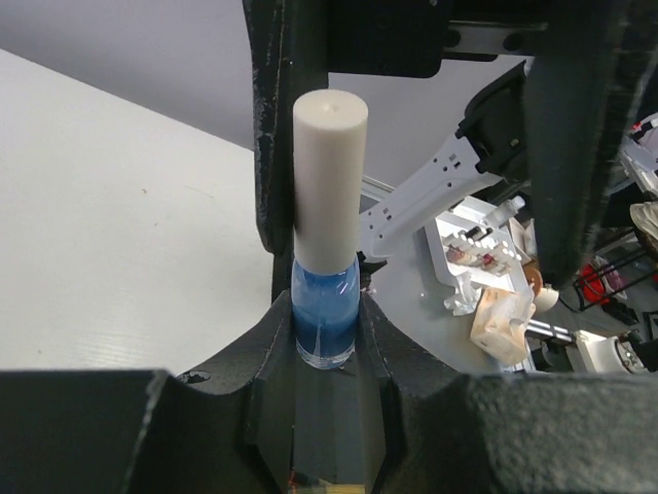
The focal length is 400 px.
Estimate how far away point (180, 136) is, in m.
0.67
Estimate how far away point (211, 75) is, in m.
0.68
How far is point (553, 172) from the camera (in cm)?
9.7
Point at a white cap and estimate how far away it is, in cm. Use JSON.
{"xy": [330, 117], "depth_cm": 8.1}
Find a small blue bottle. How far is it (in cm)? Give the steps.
Pixel: (325, 301)
Endpoints: (293, 313), (357, 313)
Size in pixels = 357 - 293 = 64 px
True size ≈ 1.9 cm
Distance from the camera = focal length * true size / size in pixels = 400 * 1.9 / 64 = 11.9 cm
